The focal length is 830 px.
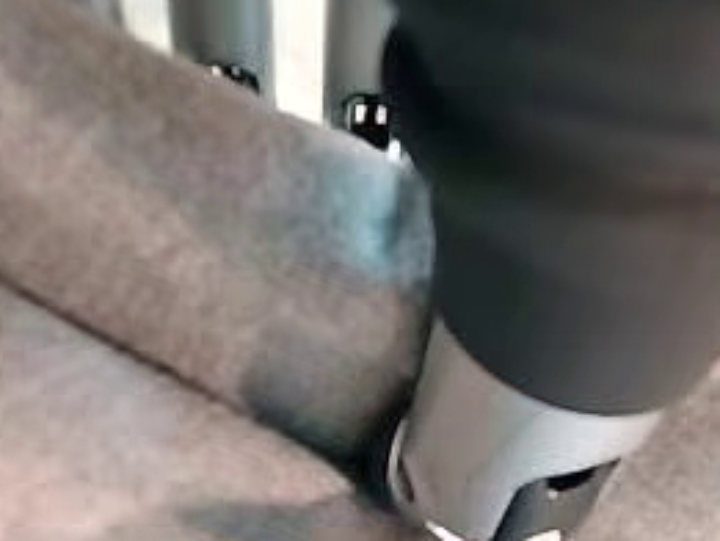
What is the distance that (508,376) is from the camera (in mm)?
71

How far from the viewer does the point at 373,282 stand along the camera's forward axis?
0.285 ft

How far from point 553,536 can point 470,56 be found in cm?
5.4

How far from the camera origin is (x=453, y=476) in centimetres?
8.5

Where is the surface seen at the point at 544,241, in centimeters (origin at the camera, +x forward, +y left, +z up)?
(6.4, -1.4, 0.2)

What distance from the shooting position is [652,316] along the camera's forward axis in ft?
0.215

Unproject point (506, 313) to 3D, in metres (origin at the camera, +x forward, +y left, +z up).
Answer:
(0.069, -0.012, -0.004)

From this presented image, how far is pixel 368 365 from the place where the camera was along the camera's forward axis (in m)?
0.091

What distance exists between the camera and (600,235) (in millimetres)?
63

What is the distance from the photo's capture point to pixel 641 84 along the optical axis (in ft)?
0.183

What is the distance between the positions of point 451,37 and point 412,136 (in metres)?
0.010

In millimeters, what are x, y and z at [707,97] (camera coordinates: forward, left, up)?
(55, -23, 11)

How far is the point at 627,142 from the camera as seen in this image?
59 mm

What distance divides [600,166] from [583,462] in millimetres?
29

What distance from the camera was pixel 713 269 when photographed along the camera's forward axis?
6.2cm

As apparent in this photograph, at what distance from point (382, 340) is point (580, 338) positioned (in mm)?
27
